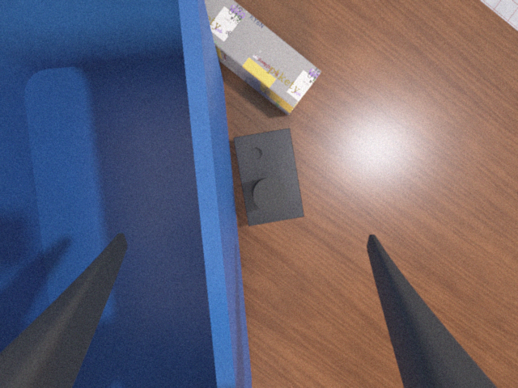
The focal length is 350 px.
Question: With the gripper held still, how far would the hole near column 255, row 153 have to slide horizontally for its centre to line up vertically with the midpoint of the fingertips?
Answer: About 1.8 inches

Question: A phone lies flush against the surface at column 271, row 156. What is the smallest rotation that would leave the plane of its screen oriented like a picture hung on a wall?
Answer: About 90 deg

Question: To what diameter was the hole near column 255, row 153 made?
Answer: About 0.4 inches

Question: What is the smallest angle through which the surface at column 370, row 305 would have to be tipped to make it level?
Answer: About 0 deg

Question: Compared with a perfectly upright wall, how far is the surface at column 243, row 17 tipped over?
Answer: About 90 deg

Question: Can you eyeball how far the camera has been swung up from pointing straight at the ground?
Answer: About 3 deg

